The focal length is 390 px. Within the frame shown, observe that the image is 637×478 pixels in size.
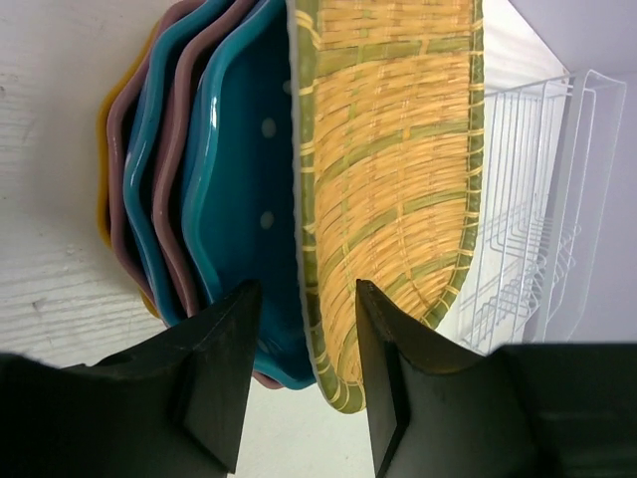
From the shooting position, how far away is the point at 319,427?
35.5cm

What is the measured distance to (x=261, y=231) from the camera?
0.137m

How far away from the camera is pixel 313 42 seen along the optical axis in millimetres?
111

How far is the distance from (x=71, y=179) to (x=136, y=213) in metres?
0.069

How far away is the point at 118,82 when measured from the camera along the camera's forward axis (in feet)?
0.591

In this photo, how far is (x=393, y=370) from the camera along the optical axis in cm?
7.4

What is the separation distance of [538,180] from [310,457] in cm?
66.4

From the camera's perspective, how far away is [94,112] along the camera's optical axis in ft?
0.576

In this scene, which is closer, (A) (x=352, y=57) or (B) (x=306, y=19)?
(B) (x=306, y=19)

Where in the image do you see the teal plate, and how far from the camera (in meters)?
[250,179], 0.128 meters

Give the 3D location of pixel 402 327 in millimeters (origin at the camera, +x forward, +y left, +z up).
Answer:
(94, -20, -20)

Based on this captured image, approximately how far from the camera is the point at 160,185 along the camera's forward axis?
0.397ft

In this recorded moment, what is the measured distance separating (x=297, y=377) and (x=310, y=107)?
0.105m

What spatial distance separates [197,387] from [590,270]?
972 millimetres

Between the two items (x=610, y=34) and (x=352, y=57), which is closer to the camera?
(x=352, y=57)

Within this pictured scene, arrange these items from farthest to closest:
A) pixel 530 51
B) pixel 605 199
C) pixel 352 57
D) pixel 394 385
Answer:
pixel 605 199 > pixel 530 51 > pixel 352 57 > pixel 394 385

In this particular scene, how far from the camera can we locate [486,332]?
66.3cm

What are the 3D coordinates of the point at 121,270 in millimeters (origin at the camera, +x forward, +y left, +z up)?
(198, 102, -13)
